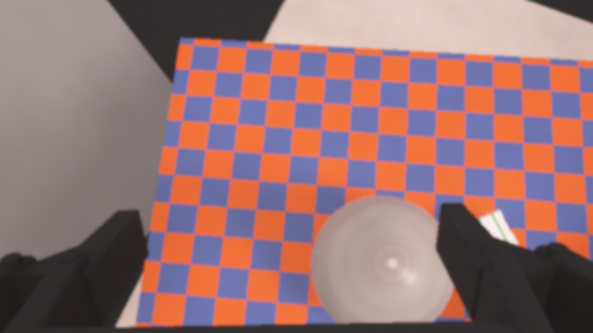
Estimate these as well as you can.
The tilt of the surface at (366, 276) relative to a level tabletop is 21°.
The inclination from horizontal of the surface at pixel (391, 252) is 8°.
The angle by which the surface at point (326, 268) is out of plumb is 35°.
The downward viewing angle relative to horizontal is 74°.
